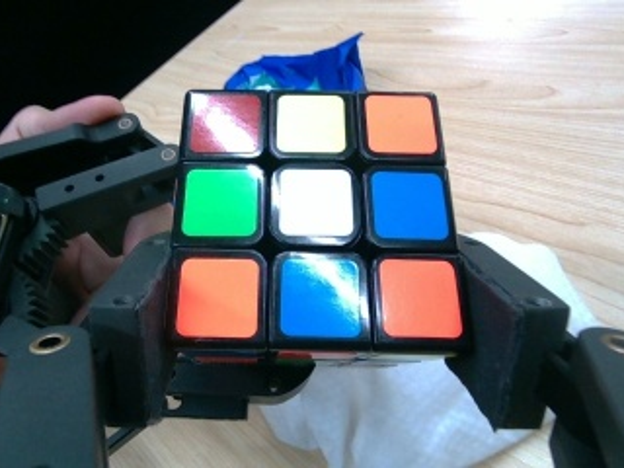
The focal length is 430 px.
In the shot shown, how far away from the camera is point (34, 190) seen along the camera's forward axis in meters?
0.136

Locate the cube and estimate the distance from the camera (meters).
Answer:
(314, 221), 0.085 meters

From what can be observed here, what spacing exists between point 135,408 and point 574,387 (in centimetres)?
6.7

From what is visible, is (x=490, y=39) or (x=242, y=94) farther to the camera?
(x=490, y=39)

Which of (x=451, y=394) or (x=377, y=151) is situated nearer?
(x=377, y=151)

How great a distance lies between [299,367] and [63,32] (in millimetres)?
991

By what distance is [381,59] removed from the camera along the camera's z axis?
1.173 ft

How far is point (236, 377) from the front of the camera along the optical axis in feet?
0.297

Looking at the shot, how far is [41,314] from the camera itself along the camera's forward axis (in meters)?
0.118

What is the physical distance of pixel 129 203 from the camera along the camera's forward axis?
135 mm

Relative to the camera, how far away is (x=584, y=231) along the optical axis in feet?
0.688

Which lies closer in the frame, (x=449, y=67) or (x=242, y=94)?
(x=242, y=94)

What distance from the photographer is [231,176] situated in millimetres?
87

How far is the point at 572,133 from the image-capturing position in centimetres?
24.9

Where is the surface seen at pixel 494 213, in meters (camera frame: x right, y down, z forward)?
(0.094, -0.011, 0.231)

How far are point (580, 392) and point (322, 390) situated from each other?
0.474 ft

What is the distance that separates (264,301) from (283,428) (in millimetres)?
133

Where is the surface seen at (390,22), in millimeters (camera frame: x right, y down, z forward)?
(71, -193, 393)
